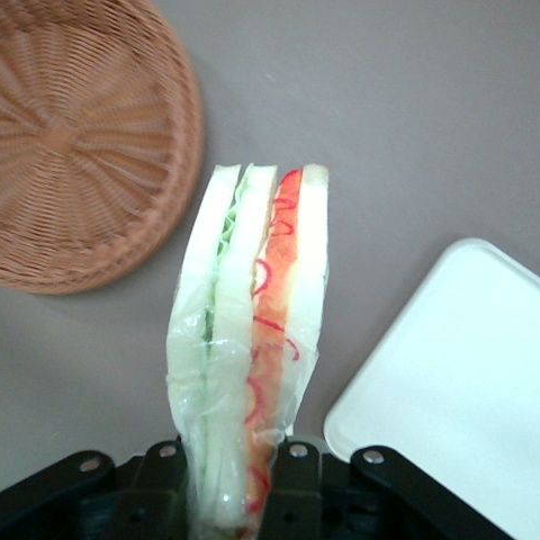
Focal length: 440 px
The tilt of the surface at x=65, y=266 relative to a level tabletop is 53°.
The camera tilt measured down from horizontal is 84°.
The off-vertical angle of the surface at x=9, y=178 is 90°.
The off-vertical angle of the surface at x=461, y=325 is 90°.
